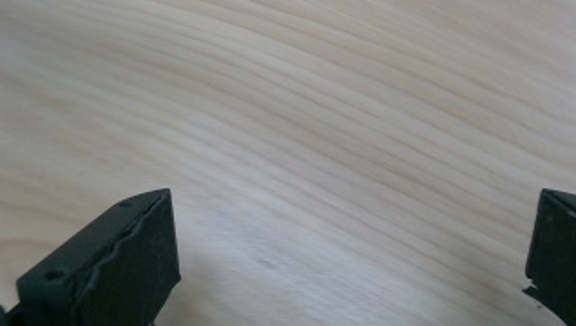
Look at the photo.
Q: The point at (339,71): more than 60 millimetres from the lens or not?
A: Yes
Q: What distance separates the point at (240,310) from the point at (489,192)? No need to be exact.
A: I get 81 millimetres.
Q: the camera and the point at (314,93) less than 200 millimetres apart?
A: Yes
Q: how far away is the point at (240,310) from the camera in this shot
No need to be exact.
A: Approximately 102 millimetres.
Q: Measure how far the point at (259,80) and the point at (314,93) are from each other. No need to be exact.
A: The distance is about 20 millimetres.
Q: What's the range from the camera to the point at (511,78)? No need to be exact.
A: Around 138 millimetres.
